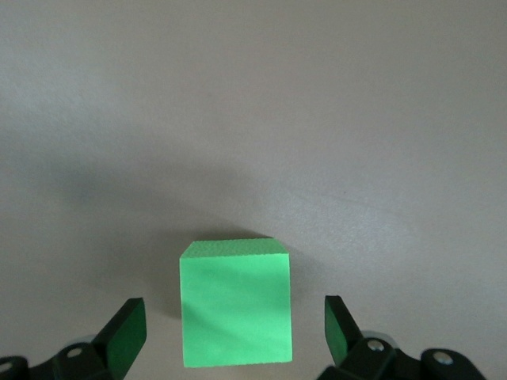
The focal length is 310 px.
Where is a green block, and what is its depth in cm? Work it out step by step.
Position in the image: (234, 280)
Edges: (182, 304), (289, 300)
Apparent span = sqrt((289 - 182)^2 + (304 - 300)^2) = 107 px
True span ≈ 5.9 cm
Depth = focal length * true span / apparent span = 310 * 5.9 / 107 = 17.1 cm
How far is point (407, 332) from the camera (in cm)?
23.5
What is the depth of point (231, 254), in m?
0.17
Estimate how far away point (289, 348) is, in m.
0.17
